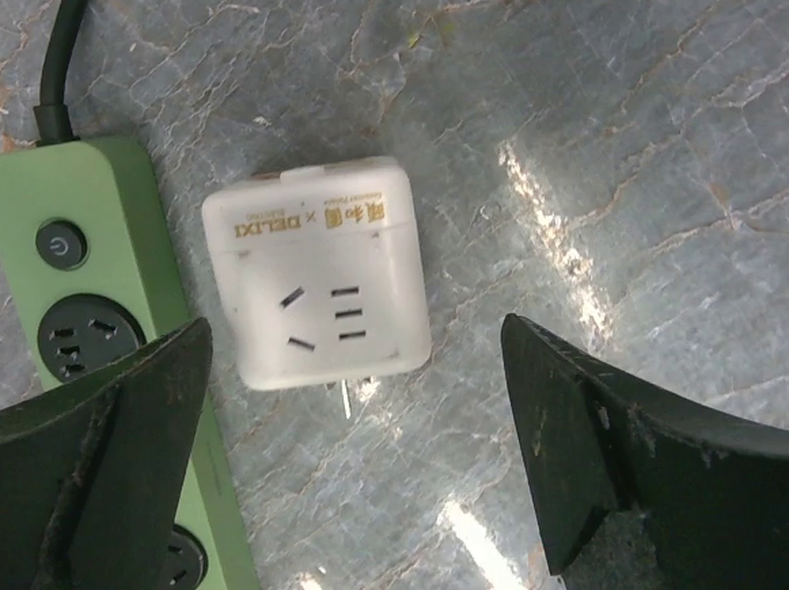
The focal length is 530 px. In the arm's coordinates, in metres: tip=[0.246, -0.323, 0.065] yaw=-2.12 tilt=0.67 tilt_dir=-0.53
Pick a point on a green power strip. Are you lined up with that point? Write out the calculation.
Green power strip: pixel (78, 204)
Spot straight below the gripper: (356, 333)
Error right in the image ≈ -0.088 m
Error up in the image ≈ 0.034 m
Image right, in the arm's axes = (cos(yaw), sin(yaw)) = (cos(-2.12), sin(-2.12)) = (-0.522, -0.853)
Image up, in the arm's axes = (-sin(yaw), cos(yaw)) = (0.853, -0.522)
Move = error right · image right + error up · image up = -0.088 · (-0.522, -0.853) + 0.034 · (0.853, -0.522) = (0.075, 0.057) m
New position = tip + move = (0.246, -0.323) + (0.075, 0.057) = (0.321, -0.266) m
Length of the move = √(0.075² + 0.057²) = 0.094 m
Lined up (within 0.02 m)? 0.094 ≥ 0.02, so no
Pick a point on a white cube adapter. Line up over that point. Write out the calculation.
White cube adapter: pixel (314, 244)
Spot straight below the gripper: (356, 333)
Error right in the image ≈ -0.010 m
Error up in the image ≈ 0.026 m
Image right, in the arm's axes = (cos(yaw), sin(yaw)) = (cos(-2.12), sin(-2.12)) = (-0.522, -0.853)
Image up, in the arm's axes = (-sin(yaw), cos(yaw)) = (0.853, -0.522)
Move = error right · image right + error up · image up = -0.010 · (-0.522, -0.853) + 0.026 · (0.853, -0.522) = (0.027, -0.005) m
New position = tip + move = (0.246, -0.323) + (0.027, -0.005) = (0.273, -0.328) m
Length of the move = √(0.027² + (-0.005)²) = 0.027 m
Lined up to begin with (within 0.02 m)? 0.027 ≥ 0.02, so no
